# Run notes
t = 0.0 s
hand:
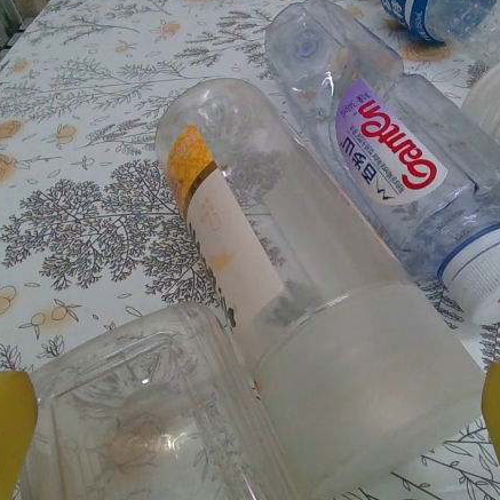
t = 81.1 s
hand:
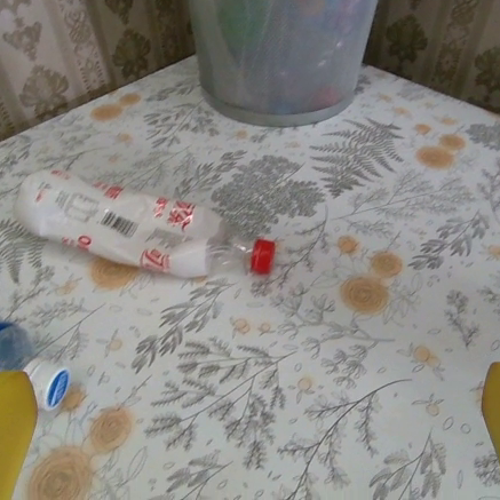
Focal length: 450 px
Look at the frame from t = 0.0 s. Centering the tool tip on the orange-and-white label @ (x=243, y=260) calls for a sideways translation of 0.003 m left.
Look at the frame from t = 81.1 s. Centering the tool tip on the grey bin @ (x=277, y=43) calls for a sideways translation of 0.029 m right.
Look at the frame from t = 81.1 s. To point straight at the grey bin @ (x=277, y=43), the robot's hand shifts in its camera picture up.
